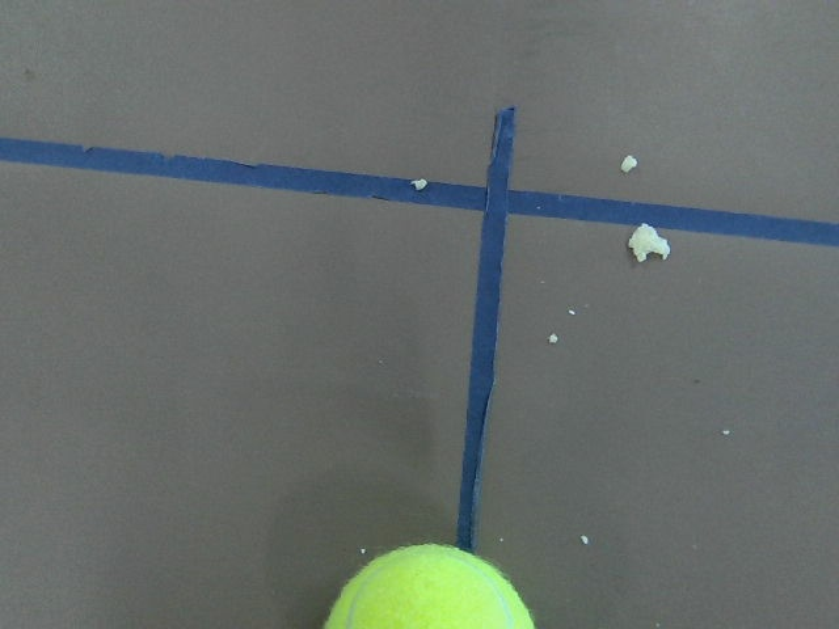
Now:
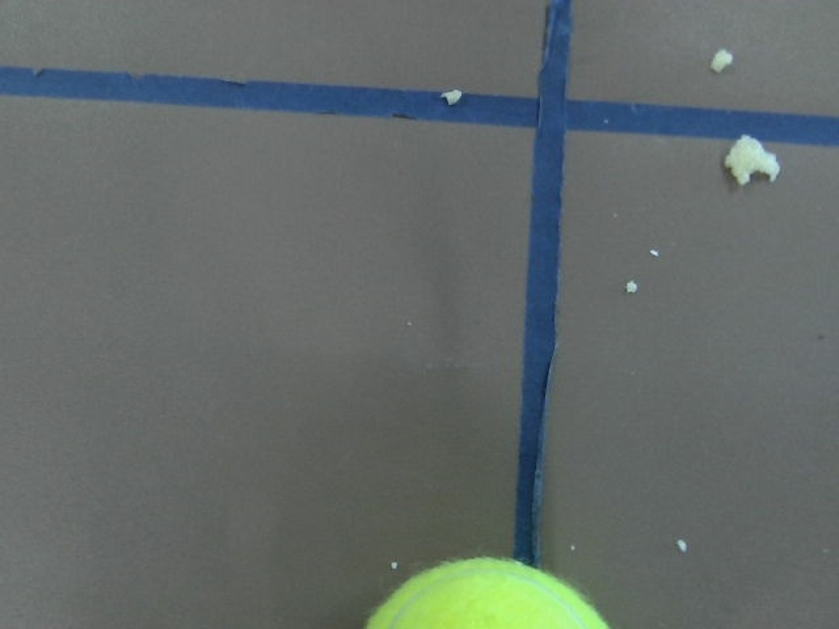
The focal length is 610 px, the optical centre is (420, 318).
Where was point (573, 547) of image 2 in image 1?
[502, 539]
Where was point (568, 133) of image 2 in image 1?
[509, 216]
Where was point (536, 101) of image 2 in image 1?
[485, 190]
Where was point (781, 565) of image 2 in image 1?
[660, 556]
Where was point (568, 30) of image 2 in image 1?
[511, 135]
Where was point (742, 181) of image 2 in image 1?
[641, 259]
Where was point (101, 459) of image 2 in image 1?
[132, 463]
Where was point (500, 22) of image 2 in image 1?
[459, 126]
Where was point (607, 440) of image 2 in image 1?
[530, 457]
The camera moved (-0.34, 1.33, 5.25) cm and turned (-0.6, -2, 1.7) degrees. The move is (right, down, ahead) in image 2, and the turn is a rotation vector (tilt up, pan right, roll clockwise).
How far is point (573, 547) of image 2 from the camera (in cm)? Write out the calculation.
Match in image 1: (502, 539)
Lens distortion: small
Without the rotation = (502, 539) rotated by (0.6, 2, -1.7) degrees = (530, 530)
Disparity in x = 530 − 573 = -43 px
Pixels from centre = 530 − 420 = 110 px
Depth = (focal length × move right − pixels from centre × move ahead) / disparity = (610 × (-0.34) − 110 × 5.25) / (-43) = (-207.4 − 577.5) / (-43) = -784.9 / (-43) = 18.3 cm
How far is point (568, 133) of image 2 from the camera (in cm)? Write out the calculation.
Match in image 1: (509, 216)
Lens distortion: small
Without the rotation = (509, 216) rotated by (0.6, 2, -1.7) degrees = (528, 206)
Disparity in y = 206 − 133 = 73 px
Pixels from centre = 206 − 318 = -112 px
Depth = (focal length × move down − pixels from centre × move ahead) / disparity = (610 × 1.33 − (-112) × 5.25) / 73 = (811.3 − (-588)) / 73 = 1399.3 / 73 = 19.2 cm
